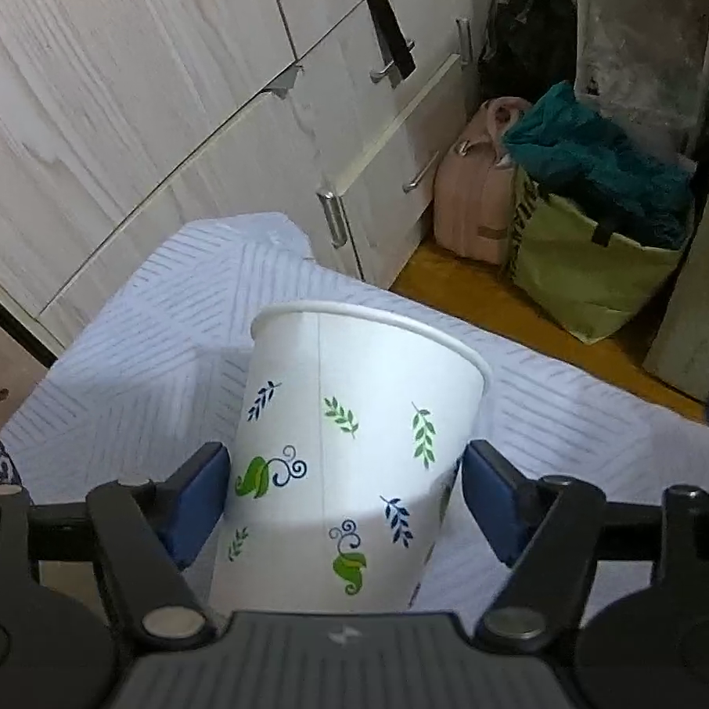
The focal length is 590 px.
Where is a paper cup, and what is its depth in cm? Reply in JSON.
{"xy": [361, 404], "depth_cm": 12.7}
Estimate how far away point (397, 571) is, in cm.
12.1
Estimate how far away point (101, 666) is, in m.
0.051
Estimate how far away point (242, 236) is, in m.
0.273
